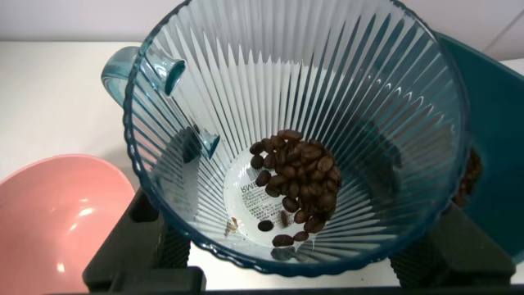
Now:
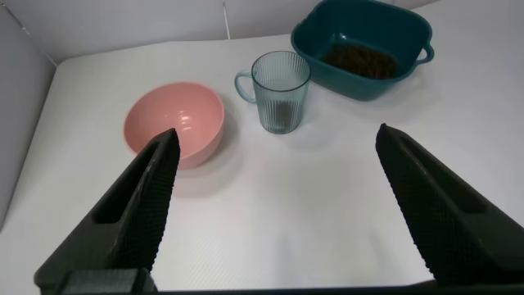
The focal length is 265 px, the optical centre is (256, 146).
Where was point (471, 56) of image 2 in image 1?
out of view
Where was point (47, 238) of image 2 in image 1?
out of view
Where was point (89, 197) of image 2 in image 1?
out of view
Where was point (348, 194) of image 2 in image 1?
out of view
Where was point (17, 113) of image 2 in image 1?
out of view
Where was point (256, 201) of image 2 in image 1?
out of view
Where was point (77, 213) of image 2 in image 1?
out of view
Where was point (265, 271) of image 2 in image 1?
out of view
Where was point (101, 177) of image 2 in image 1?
out of view
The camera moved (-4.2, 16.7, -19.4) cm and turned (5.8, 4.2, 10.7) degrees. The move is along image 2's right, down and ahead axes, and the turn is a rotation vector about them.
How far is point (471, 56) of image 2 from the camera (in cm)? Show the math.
In image 1: out of view, so can't triangulate
Depth ≈ 50.8 cm
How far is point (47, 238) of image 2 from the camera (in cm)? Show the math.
In image 1: out of view, so can't triangulate
Depth ≈ 36.7 cm
